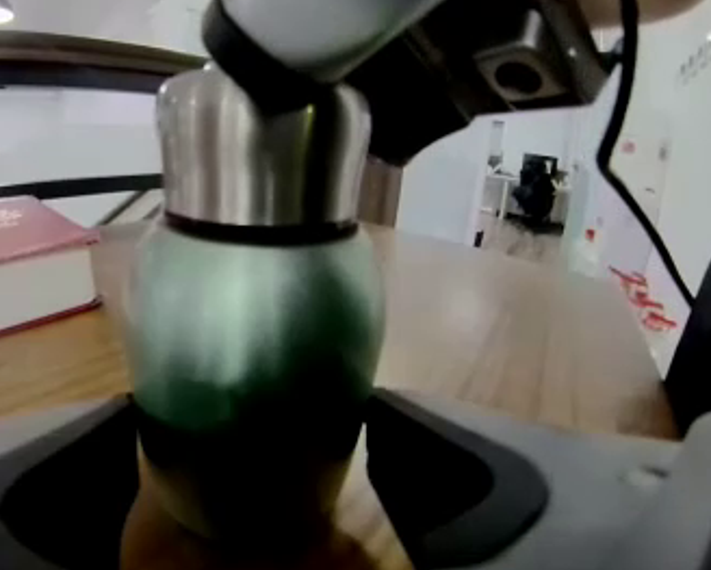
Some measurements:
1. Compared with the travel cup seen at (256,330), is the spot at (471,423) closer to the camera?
no
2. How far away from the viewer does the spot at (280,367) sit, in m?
Relative to the camera, the spot at (280,367) sits at a depth of 0.071 m.
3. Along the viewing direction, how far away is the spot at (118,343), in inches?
From the viewpoint of this photo, the spot at (118,343) is 6.2 in away.
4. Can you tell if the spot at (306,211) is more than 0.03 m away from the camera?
yes
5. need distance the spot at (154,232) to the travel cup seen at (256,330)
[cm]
The 3D distance between the spot at (154,232) and the travel cup seen at (256,330) comes to 3.6 cm.
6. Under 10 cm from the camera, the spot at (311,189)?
yes
